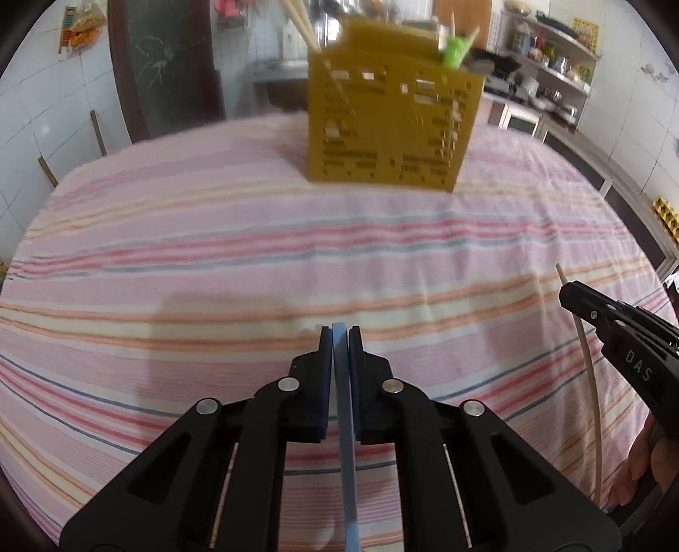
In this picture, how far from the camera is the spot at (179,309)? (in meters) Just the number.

0.149

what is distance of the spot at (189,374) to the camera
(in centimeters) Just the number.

12.4

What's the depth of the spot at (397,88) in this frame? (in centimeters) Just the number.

17.1

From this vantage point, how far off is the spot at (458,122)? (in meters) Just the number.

0.191

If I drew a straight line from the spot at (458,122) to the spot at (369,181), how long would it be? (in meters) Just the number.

0.104

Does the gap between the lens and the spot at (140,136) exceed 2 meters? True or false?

False

